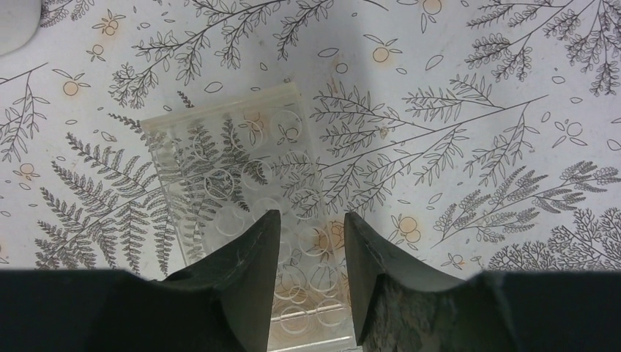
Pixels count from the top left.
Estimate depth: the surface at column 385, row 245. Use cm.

10.0

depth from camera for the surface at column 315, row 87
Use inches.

6.9

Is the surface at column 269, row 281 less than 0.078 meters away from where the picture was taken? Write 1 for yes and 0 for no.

0

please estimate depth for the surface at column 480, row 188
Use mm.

181

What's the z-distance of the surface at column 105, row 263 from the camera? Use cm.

19.4

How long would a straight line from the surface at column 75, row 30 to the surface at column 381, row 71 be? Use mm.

172

